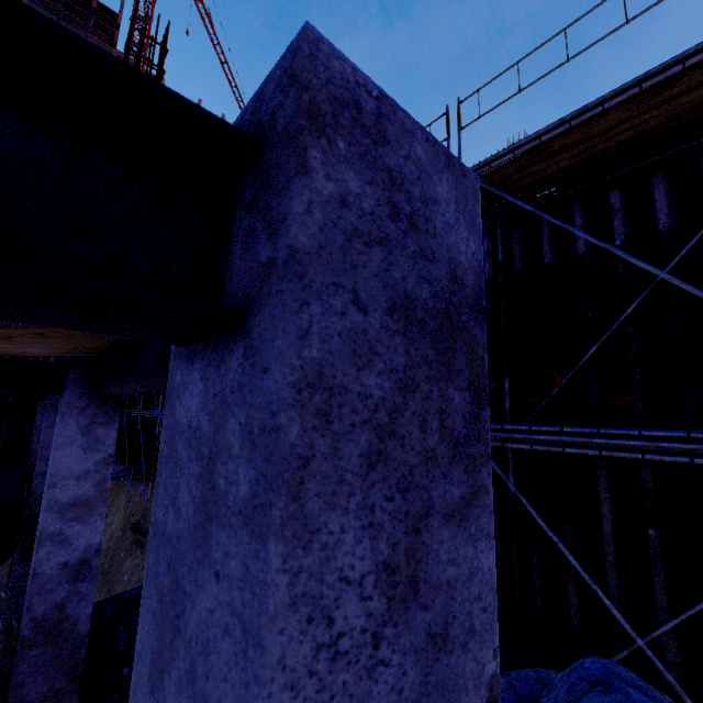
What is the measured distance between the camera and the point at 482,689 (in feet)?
2.44

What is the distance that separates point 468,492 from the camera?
0.79 m

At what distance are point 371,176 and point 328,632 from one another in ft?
2.54

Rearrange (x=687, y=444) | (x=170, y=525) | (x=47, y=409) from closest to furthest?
1. (x=170, y=525)
2. (x=687, y=444)
3. (x=47, y=409)

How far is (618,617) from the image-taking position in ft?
11.1

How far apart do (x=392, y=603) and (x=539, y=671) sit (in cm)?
408

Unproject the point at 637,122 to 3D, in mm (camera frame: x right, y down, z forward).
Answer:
(3721, -2978, 4570)

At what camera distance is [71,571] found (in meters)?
4.07

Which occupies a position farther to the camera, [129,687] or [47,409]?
[47,409]

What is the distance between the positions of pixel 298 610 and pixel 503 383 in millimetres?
6446

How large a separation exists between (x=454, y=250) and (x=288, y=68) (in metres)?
0.51

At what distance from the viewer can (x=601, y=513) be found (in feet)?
16.2

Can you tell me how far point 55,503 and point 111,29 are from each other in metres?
99.3

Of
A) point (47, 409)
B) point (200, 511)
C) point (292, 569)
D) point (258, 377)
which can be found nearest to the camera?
point (292, 569)

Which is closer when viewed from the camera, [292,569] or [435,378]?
[292,569]

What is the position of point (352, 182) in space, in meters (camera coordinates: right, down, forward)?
(0.00, -0.31, 0.65)

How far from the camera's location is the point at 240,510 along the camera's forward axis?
55 cm

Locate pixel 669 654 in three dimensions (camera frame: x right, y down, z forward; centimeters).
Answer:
(384, 366, 425)

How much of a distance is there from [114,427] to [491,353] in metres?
6.02

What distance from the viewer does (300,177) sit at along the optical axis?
569 millimetres

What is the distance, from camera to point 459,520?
756mm

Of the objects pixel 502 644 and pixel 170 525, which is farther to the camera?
pixel 502 644

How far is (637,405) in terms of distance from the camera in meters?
4.80
